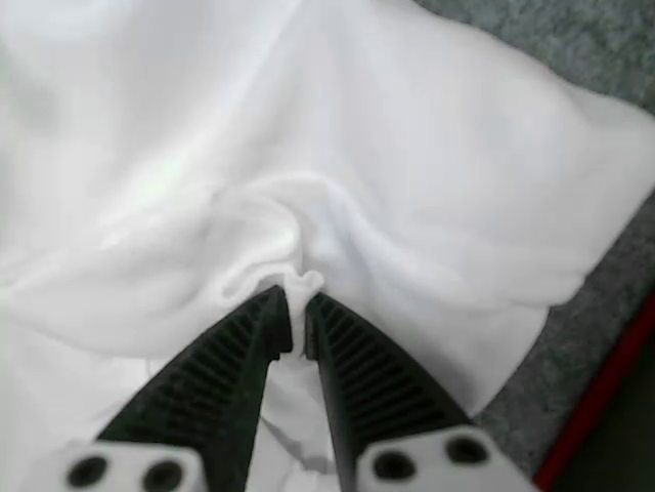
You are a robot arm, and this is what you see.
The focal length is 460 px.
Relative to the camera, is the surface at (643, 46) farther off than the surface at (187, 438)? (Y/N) Y
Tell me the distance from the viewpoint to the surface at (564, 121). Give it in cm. about 10.9 cm
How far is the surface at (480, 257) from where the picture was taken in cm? about 11.7 cm
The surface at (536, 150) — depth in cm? about 11.1 cm
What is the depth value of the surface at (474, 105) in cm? about 11.0 cm
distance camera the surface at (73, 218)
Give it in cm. about 11.7 cm
